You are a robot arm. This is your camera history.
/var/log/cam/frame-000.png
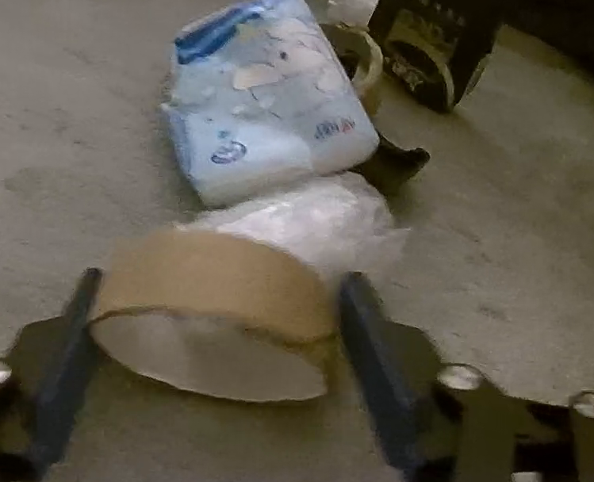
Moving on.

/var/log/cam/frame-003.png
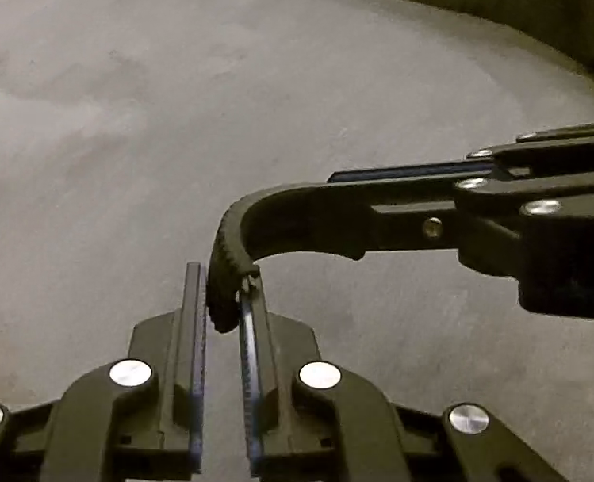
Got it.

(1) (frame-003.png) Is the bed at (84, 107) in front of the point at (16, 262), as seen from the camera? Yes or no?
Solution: no
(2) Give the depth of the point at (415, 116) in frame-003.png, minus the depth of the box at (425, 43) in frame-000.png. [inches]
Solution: 3.5 inches
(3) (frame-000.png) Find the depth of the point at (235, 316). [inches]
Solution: about 3.5 inches
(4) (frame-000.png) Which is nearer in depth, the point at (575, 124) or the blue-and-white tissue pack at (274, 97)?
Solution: the blue-and-white tissue pack at (274, 97)
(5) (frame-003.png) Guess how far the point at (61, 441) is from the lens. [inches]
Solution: about 2.5 inches
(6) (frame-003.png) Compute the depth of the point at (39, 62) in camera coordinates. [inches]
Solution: about 9.9 inches
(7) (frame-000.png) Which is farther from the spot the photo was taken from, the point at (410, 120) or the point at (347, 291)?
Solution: the point at (410, 120)
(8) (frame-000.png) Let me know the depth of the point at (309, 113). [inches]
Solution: about 5.4 inches
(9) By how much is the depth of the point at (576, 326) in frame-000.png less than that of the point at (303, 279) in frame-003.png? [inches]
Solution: 1.5 inches
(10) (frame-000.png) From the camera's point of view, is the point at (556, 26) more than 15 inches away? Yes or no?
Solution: no
